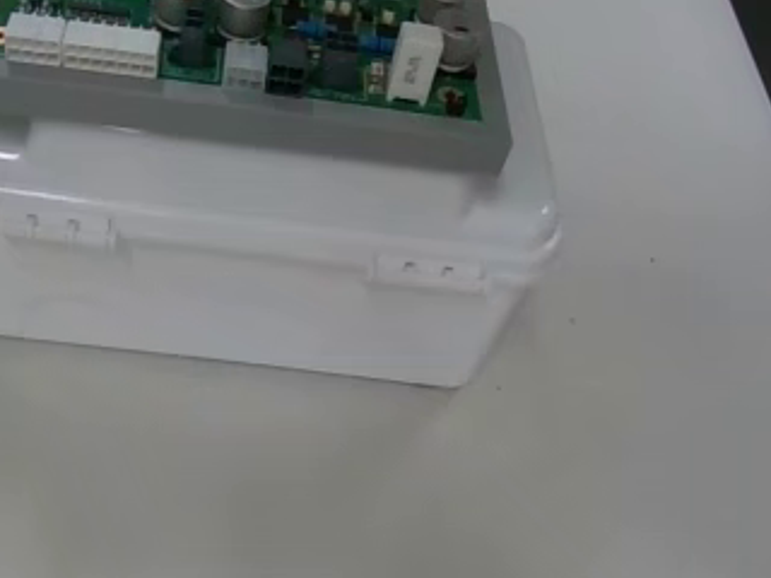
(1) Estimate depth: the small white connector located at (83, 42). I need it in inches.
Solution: about 12.4 inches
